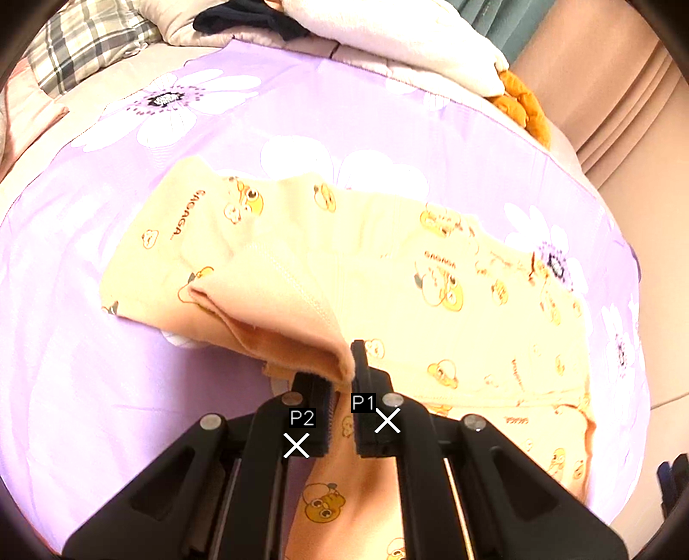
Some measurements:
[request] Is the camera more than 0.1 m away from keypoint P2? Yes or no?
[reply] no
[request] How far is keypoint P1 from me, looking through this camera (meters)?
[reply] approx. 0.070 m
